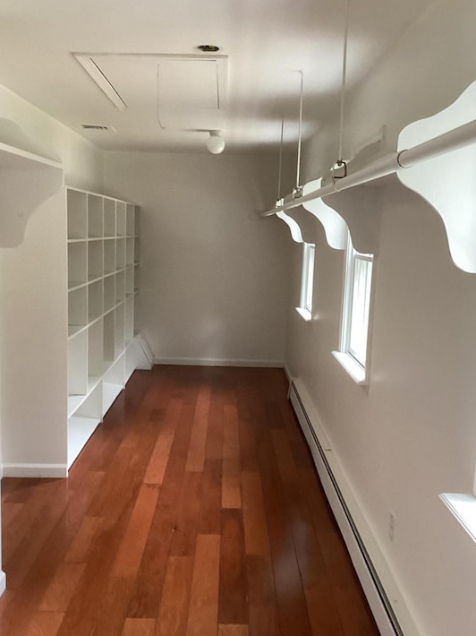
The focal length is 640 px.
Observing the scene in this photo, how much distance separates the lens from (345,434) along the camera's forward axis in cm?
378

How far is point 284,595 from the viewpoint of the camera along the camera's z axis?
9.32 feet

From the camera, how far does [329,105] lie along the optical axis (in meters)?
4.18

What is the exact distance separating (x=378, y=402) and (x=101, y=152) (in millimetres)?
5081

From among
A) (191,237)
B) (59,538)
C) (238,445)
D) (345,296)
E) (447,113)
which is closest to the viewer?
(447,113)

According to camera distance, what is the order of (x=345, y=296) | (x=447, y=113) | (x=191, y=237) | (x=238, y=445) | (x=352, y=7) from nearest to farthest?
1. (x=447, y=113)
2. (x=352, y=7)
3. (x=345, y=296)
4. (x=238, y=445)
5. (x=191, y=237)

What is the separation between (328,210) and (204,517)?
198 cm

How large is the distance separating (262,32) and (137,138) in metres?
3.52

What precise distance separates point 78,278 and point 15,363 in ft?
3.16

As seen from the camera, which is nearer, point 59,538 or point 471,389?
point 471,389

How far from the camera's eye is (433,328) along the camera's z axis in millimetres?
2260

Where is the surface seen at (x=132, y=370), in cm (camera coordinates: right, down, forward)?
(-116, 58, 705)

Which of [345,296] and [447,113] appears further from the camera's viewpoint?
[345,296]

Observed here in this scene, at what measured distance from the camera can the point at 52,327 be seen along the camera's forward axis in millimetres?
4063

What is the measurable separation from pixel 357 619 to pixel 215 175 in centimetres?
547

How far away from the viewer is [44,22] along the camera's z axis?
2.65 meters

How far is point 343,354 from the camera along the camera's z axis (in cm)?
401

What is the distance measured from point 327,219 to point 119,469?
216 centimetres

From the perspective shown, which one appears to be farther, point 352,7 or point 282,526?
point 282,526

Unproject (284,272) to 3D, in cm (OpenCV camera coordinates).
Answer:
(53, -52, 742)

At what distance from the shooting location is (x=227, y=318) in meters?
7.49

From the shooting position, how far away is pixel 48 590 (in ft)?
9.30

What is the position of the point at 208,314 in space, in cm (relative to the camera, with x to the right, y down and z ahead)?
(-34, -4, 748)
